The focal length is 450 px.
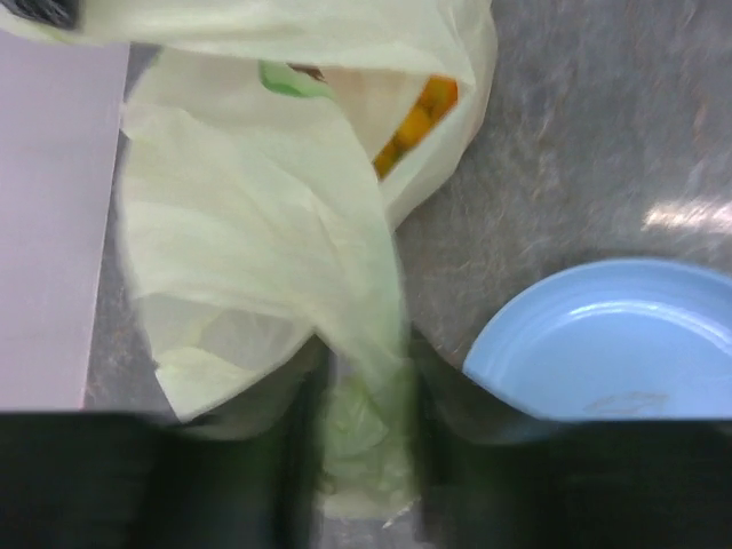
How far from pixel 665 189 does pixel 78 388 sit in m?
0.577

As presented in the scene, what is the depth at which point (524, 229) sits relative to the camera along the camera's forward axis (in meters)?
0.299

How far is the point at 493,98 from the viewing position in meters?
0.314

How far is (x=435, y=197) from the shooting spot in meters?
0.328

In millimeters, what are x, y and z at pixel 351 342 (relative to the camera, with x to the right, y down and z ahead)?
(-6, 17, 117)

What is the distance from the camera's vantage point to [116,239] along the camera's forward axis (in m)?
0.484

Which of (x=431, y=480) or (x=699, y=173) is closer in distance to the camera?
(x=431, y=480)

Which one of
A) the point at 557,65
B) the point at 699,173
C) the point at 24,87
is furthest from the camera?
the point at 24,87

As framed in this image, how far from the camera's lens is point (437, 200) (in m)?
0.327

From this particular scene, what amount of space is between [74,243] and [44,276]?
0.045 m

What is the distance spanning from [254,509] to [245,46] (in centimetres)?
11.5

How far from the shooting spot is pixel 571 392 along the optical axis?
0.275m

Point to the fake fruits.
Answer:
(420, 113)

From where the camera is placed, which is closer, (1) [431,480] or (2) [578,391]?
(1) [431,480]

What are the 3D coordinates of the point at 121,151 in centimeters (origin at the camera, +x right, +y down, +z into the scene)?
(-27.9, -13.8, 49.3)

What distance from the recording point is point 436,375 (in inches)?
3.95

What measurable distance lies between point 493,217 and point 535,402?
0.408 feet

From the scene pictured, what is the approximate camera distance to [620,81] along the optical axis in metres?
0.279
